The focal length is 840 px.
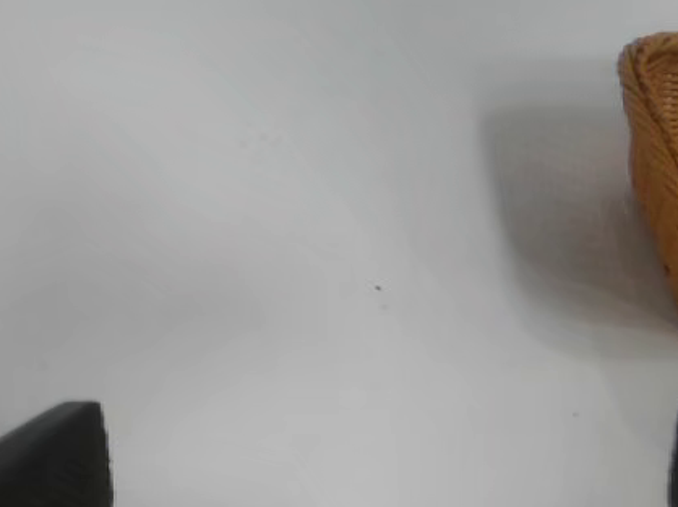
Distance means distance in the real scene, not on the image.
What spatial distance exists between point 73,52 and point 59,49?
0.011 metres

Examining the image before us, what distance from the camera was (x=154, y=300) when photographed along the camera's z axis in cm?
44.4

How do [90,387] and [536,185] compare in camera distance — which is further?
[536,185]

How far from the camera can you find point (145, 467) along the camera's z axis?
37.6cm

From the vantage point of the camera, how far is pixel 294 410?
0.398m

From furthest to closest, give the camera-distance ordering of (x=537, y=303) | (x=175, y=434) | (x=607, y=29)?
(x=607, y=29)
(x=537, y=303)
(x=175, y=434)

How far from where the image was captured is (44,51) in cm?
58.8

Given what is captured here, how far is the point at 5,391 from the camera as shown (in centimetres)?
40.3

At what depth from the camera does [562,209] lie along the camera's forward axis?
1.647ft

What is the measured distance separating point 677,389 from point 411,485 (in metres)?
0.149

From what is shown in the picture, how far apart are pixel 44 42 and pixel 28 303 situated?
232 millimetres

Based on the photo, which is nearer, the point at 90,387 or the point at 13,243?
the point at 90,387

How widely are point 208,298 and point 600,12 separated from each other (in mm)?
407

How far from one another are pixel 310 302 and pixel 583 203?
0.603ft

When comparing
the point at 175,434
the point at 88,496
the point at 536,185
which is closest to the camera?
the point at 88,496

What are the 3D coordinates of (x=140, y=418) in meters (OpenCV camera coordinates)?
(-0.091, 0.077, 0.393)

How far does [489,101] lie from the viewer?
0.571 metres

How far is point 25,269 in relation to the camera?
1.497 feet

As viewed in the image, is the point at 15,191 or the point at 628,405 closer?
the point at 628,405

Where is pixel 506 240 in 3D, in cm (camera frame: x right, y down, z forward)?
(9.8, -0.8, 48.3)

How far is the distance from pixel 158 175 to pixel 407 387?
0.679ft

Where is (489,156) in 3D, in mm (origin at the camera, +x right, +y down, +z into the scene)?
(96, -62, 532)

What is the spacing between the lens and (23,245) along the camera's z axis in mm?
468
